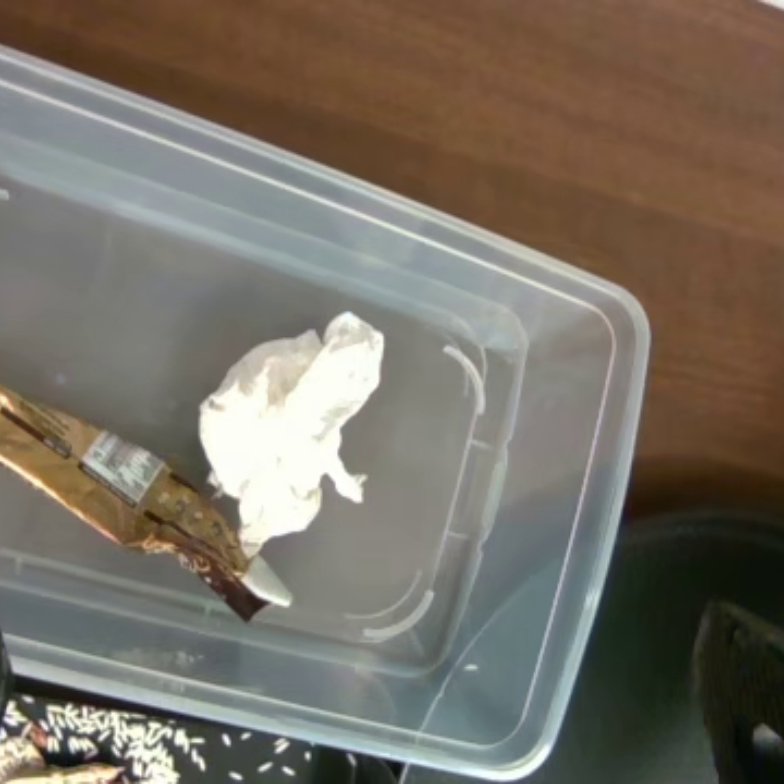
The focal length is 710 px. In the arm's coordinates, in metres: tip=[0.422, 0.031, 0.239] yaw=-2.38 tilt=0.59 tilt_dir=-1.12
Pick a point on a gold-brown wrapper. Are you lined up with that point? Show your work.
Gold-brown wrapper: pixel (90, 469)
Spot straight below the gripper: (252, 523)
Offset right in the image ≈ -0.068 m
Offset up in the image ≈ 0.022 m
Image right, in the arm's axes = (cos(yaw), sin(yaw)) = (cos(-2.38), sin(-2.38)) = (-0.724, -0.690)
Image up, in the arm's axes = (-sin(yaw), cos(yaw)) = (0.690, -0.724)
Move = offset right × image right + offset up × image up = -0.068 × (-0.724, -0.690) + 0.022 × (0.690, -0.724) = (0.064, 0.031) m
Target = tip + move = (0.422, 0.031) + (0.064, 0.031) = (0.486, 0.062) m
Distance to move = √(0.064² + 0.031²) = 0.071 m
Lined up (within 0.02 m)? 0.071 ≥ 0.02, so no
